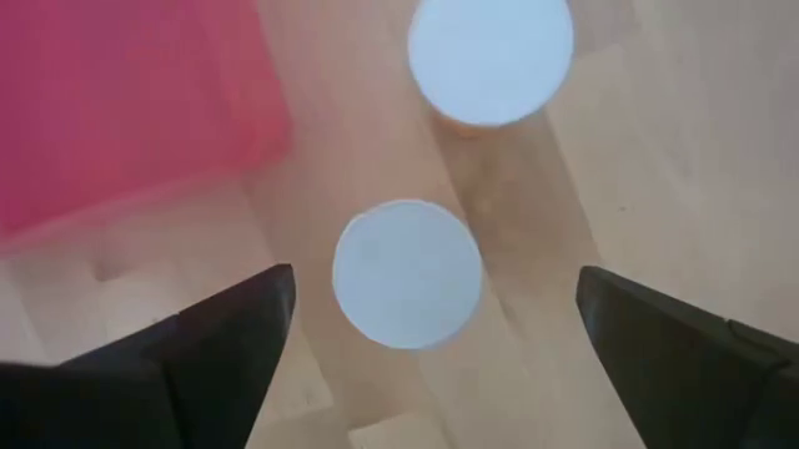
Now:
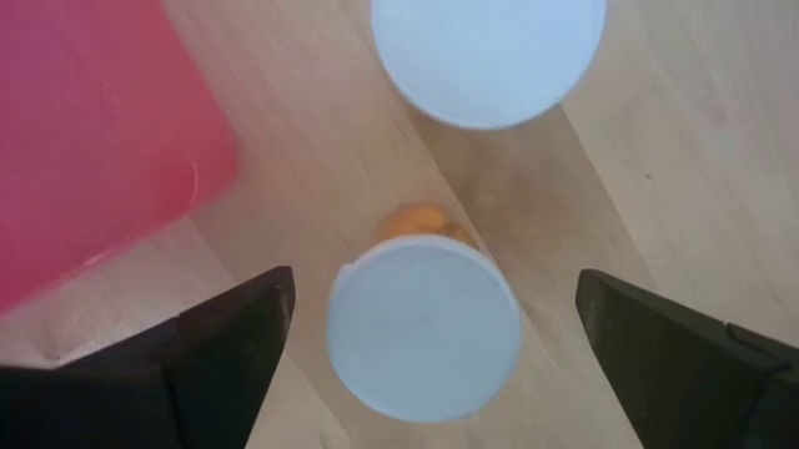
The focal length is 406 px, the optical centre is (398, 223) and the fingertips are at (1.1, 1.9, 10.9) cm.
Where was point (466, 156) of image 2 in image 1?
[472, 169]
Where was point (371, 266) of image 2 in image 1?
[377, 216]
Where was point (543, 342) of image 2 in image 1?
[514, 337]
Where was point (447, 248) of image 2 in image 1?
[438, 210]
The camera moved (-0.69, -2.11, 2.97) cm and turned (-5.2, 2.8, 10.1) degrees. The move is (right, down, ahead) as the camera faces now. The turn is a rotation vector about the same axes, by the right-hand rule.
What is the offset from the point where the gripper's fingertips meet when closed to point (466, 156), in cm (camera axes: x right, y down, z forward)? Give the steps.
Match in image 1: (472, 169)
Lens distortion: small
With the camera's turn undone = (472, 169) rotated by (5.2, -2.8, -10.1) degrees = (439, 121)
Disparity in y = 121 - 156 = -35 px
Pixels from centre = 121 - 223 = -102 px
Depth = (focal length * move down - pixels from centre * move ahead) / disparity = (406 * (-2.11) - (-102) * 2.97) / (-35) = (-856.66 - (-302.94)) / (-35) = -553.72 / (-35) = 15.8 cm
Right of the camera = (x - centre x) * depth / focal length = (466 - 398) * 15.8 / 406 = 2.6 cm
Down from the camera = (y - centre y) * depth / focal length = (156 - 223) * 15.8 / 406 = -2.6 cm
Offset = (right, down, depth) - fingertips = (2.6, -2.6, 15.8) - (1.1, 1.9, 10.9) = (1.5, -4.5, 4.9) cm
Between the fingers? no
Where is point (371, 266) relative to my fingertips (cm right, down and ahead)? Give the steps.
Match in image 1: (377, 216)
Lens distortion: small
With the camera's turn undone = (377, 216) rotated by (5.2, -2.8, -10.1) degrees = (353, 185)
Disparity in y = 185 - 266 = -81 px
Pixels from centre = 185 - 223 = -38 px
Depth = (focal length * move down - pixels from centre * move ahead) / disparity = (406 * (-2.11) - (-38) * 2.97) / (-81) = (-856.66 - (-112.86)) / (-81) = -743.8 / (-81) = 9.2 cm
Right of the camera = (x - centre x) * depth / focal length = (371 - 398) * 9.2 / 406 = -0.6 cm
Down from the camera = (y - centre y) * depth / focal length = (266 - 223) * 9.2 / 406 = 1.0 cm
Offset = (right, down, depth) - fingertips = (-0.6, 1.0, 9.2) - (1.1, 1.9, 10.9) = (-1.7, -0.9, -1.7) cm
Between the fingers? maybe
